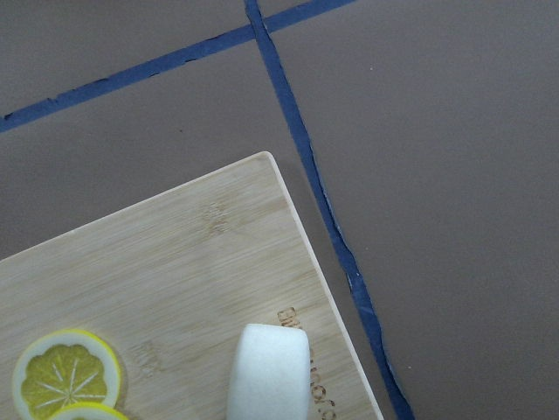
**Question:** depth of the spot at pixel (240, 333)
(in centimeters)
**Answer:** Looks like 22.1 cm.

**Question:** depth of the spot at pixel (72, 71)
(in centimeters)
**Answer:** Looks like 24.9 cm.

**Question:** depth of the spot at pixel (232, 67)
(in centimeters)
**Answer:** Looks like 24.6 cm.

**Question:** depth of the spot at pixel (471, 165)
(in centimeters)
**Answer:** Looks like 23.9 cm.

**Question:** depth of the spot at pixel (32, 313)
(in centimeters)
**Answer:** Looks like 22.5 cm.

**Question:** depth of the spot at pixel (255, 30)
(in centimeters)
**Answer:** Looks like 24.7 cm.

**Question:** Depth estimate for the spot at pixel (425, 43), please. (in centimeters)
**Answer:** Approximately 24.5 cm.

**Question:** how far between the spot at pixel (471, 165) and the spot at pixel (232, 67)
(in centimeters)
**Answer:** Best guess: 15.4 cm.

